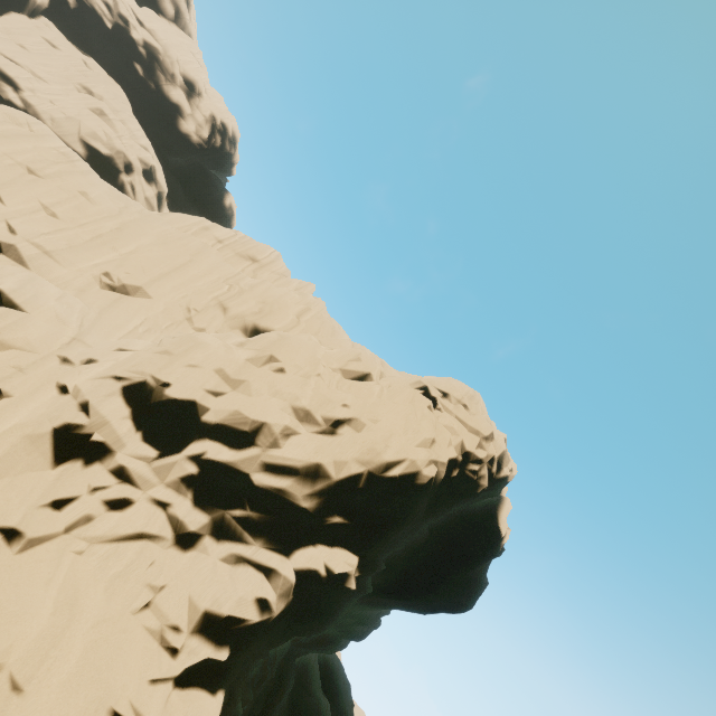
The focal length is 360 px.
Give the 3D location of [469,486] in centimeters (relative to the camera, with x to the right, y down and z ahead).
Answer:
(522, 601, 1680)

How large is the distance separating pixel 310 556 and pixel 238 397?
591 centimetres

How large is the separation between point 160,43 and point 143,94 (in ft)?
34.0

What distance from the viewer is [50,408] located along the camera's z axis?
37.0 ft

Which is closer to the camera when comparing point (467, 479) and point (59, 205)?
point (467, 479)

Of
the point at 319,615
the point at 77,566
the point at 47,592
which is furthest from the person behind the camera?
the point at 319,615

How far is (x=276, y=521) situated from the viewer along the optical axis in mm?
11875

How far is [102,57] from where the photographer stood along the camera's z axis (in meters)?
63.3

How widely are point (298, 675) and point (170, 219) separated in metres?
37.8

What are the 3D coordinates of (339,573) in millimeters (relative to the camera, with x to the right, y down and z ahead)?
(-604, 7045, 11711)

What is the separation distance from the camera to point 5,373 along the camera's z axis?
11.1 meters

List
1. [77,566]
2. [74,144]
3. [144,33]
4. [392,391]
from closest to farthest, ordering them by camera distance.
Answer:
[77,566] < [392,391] < [74,144] < [144,33]

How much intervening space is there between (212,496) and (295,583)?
396cm

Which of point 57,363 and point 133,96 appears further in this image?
point 133,96

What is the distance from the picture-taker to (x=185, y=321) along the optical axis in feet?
66.8

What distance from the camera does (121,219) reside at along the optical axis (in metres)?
22.3

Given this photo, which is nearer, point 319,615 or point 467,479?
point 319,615

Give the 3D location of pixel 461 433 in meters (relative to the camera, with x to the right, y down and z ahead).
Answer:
(4.70, 3.43, 16.25)

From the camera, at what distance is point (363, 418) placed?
540 inches

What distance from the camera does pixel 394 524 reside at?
13016mm

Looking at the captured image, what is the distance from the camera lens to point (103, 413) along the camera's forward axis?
11.7 meters

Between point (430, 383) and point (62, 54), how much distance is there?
77.3 metres

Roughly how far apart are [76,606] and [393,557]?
11.7 metres
